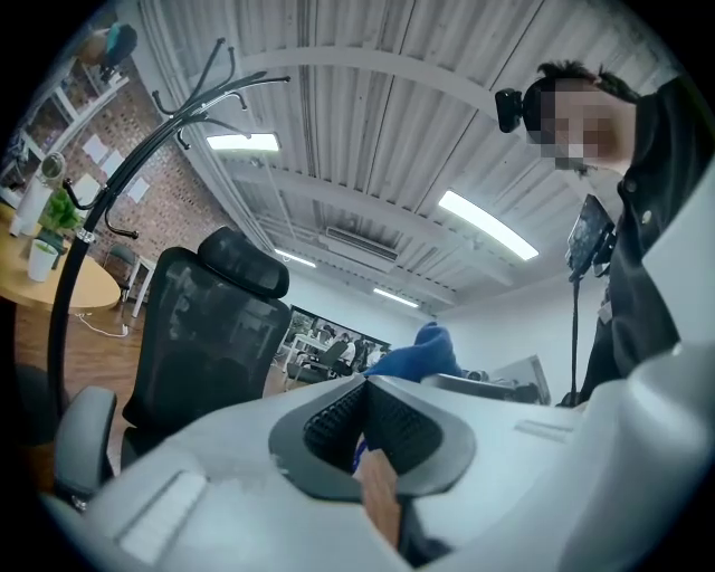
more distant of the point at (304, 306) / the point at (383, 174):
the point at (304, 306)
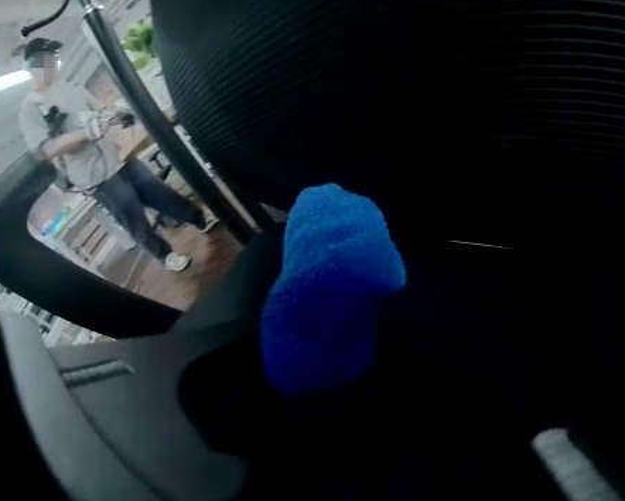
more distant of the point at (180, 280) / the point at (127, 244):
the point at (127, 244)
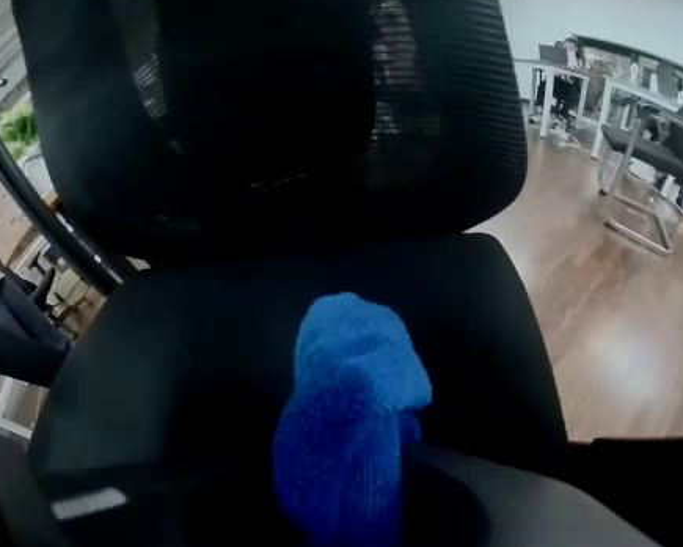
more distant of the point at (365, 442) / the point at (440, 107):
the point at (440, 107)
